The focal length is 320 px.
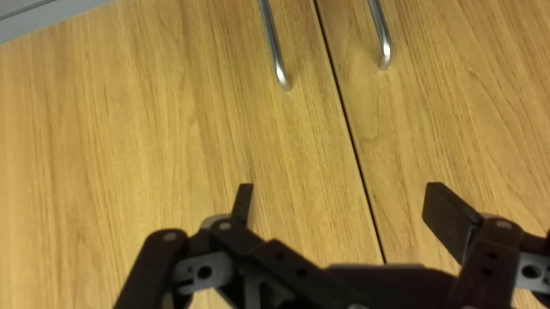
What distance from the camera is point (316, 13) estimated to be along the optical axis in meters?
0.268

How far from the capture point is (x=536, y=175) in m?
0.219

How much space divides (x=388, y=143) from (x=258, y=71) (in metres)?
0.121

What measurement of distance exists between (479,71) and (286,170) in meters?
0.163

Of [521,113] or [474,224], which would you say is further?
[521,113]

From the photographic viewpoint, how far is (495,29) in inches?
9.46

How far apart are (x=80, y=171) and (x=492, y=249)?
308 millimetres

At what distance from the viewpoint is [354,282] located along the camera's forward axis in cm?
8.8

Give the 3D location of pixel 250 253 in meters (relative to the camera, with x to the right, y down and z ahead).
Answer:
(-0.008, 0.029, 0.093)

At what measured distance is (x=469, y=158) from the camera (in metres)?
0.228

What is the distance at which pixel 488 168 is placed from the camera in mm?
225

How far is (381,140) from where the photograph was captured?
0.242 m

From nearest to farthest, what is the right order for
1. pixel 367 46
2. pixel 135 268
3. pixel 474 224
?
pixel 135 268
pixel 474 224
pixel 367 46

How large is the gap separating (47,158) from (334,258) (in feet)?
0.898

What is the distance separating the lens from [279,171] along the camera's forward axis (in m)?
0.248

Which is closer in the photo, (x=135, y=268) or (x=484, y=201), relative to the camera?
(x=135, y=268)

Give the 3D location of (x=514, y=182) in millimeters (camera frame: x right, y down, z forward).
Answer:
(167, 19, 221)

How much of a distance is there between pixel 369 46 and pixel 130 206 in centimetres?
24.0

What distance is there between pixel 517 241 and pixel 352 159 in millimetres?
141

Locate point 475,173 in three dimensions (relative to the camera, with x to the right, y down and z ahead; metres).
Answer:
(0.142, 0.013, 0.226)

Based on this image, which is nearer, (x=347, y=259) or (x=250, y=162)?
(x=347, y=259)

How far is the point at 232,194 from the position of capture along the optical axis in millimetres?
252

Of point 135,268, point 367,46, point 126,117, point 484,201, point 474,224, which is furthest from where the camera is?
point 126,117
